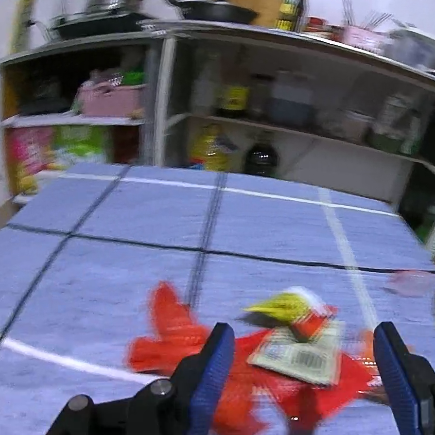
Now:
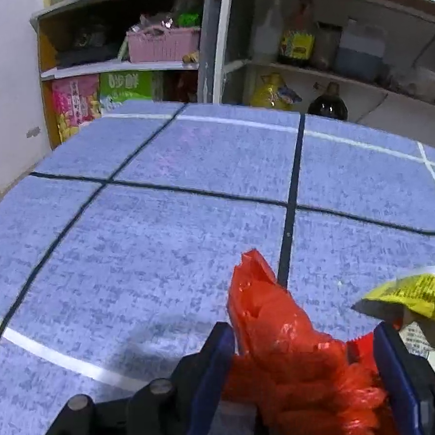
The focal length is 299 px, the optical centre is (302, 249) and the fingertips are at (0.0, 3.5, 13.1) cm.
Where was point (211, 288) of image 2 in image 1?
[144, 308]
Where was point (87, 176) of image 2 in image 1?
[53, 229]
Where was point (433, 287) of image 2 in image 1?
[289, 300]
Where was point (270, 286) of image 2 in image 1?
[174, 304]
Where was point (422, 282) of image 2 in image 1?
[280, 297]
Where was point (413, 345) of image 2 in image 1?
[278, 342]
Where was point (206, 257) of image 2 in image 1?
[141, 288]
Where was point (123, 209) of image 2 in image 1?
[82, 255]
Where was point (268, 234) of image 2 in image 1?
[184, 272]
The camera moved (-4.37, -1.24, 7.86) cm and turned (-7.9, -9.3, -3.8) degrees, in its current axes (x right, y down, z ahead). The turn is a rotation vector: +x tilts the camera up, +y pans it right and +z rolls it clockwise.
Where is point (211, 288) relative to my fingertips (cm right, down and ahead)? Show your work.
In image 1: (144, 308)
Lens distortion: too large to triangulate
Depth by eye ≈ 16.2 cm
Right of the camera ≈ -5.1 cm
Down from the camera ≈ 2.2 cm
From the fingertips = (right, down, depth) − fingertips = (-5.1, 2.2, 16.2) − (0.0, 3.5, 13.1) = (-5.1, -1.3, 3.1) cm
Between the fingers? no
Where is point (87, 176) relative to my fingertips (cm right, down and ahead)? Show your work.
In image 1: (53, 229)
Lens distortion: too large to triangulate
Depth by eye ≈ 21.4 cm
Right of the camera ≈ -19.6 cm
Down from the camera ≈ -6.7 cm
From the fingertips = (right, down, depth) − fingertips = (-19.6, -6.7, 21.4) − (0.0, 3.5, 13.1) = (-19.6, -10.2, 8.3) cm
Between the fingers? no
